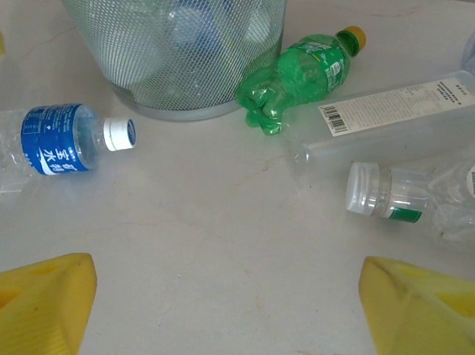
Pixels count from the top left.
Poking the barcode located at [336, 120] so it moves away from the image's vertical centre line: left or right side?
=> left
Turn this photo upside down. Is the green bottle located at [301, 74] then to the left or right of the gripper?
=> left
If each object's y is its pixel distance from the top edge of the image, which is nearer zero, the green bottle located at [301, 74] or the blue label located at [49, 139]?
=> the green bottle
Slicing the image top to bottom at a point between the blue label located at [49, 139] and the green bottle located at [301, 74], would the green bottle located at [301, 74] be in the left or right half?
=> right
Compared with the barcode located at [336, 120], which side edge of the frame is the blue label located at [49, 139] closer to, right or left?
=> left
